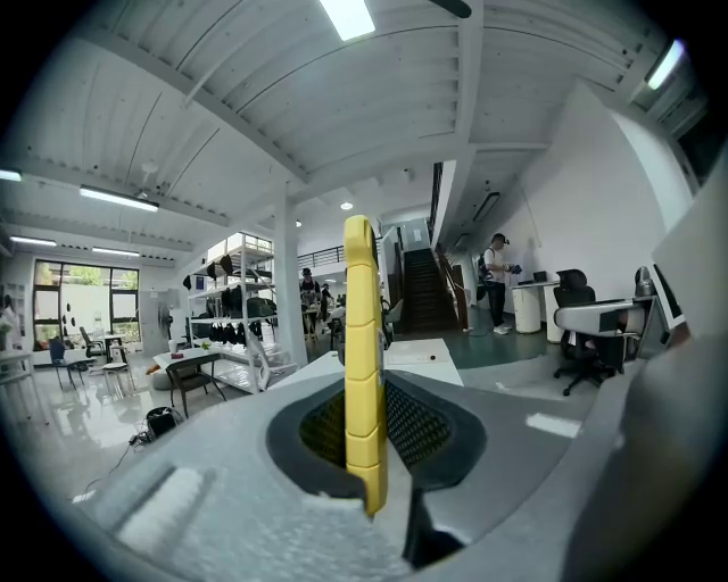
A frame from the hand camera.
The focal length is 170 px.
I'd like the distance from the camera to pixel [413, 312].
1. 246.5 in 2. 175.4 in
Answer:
2
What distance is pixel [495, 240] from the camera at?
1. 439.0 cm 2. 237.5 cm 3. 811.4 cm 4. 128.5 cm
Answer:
2
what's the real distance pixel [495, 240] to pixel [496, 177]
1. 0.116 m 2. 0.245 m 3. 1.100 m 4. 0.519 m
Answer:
3
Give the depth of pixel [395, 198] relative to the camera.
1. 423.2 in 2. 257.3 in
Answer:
2
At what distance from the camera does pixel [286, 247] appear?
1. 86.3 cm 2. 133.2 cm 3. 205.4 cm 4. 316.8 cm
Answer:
3
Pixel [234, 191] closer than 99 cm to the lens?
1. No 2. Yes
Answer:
1
